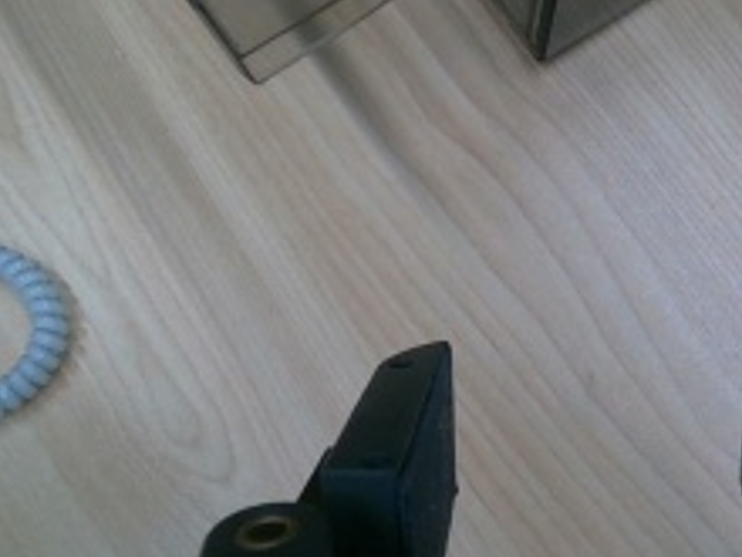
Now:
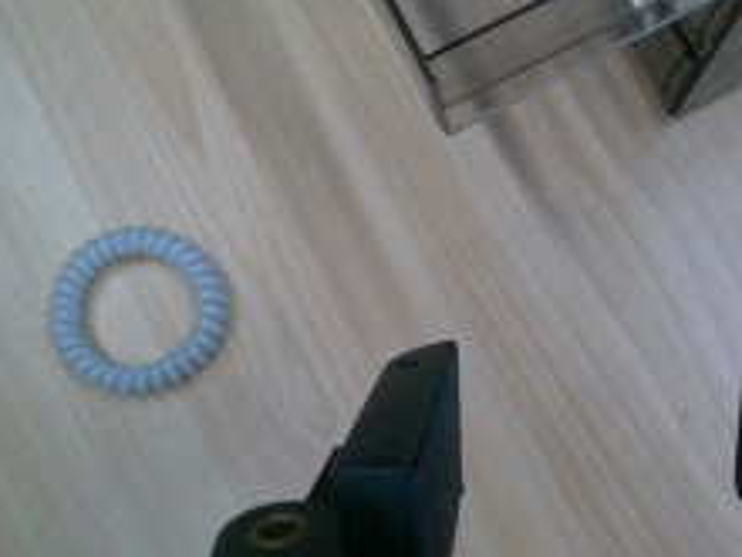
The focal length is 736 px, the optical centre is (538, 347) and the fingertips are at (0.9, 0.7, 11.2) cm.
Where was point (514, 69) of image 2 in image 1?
out of view
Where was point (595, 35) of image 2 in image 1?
out of view
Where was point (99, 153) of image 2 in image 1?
out of view
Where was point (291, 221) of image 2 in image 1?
[133, 217]
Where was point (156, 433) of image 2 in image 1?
out of view
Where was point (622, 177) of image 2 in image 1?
[494, 132]
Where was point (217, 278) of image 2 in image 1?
[53, 287]
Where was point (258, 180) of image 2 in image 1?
[91, 177]
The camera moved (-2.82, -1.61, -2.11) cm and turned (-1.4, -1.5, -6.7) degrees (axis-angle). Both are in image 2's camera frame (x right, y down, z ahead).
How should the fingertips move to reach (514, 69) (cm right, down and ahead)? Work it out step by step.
In image 1: out of view, so can't triangulate
Depth by eye ~ 17.1 cm
Right of the camera = (x - centre x) * depth / focal length = (514 - 538) * 17.1 / 736 = -0.6 cm
Down from the camera = (y - centre y) * depth / focal length = (69 - 347) * 17.1 / 736 = -6.5 cm
Offset = (right, down, depth) - fingertips = (-0.6, -6.5, 17.1) - (0.9, 0.7, 11.2) = (-1.5, -7.2, 5.9) cm
If I closed now, would that point be between the fingertips? no
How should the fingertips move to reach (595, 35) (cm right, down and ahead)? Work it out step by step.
In image 1: out of view, so can't triangulate
Depth by eye ~ 17.6 cm
Right of the camera = (x - centre x) * depth / focal length = (595 - 538) * 17.6 / 736 = 1.4 cm
Down from the camera = (y - centre y) * depth / focal length = (35 - 347) * 17.6 / 736 = -7.5 cm
Offset = (right, down, depth) - fingertips = (1.4, -7.5, 17.6) - (0.9, 0.7, 11.2) = (0.5, -8.2, 6.4) cm
If I closed now, would that point be between the fingertips? no
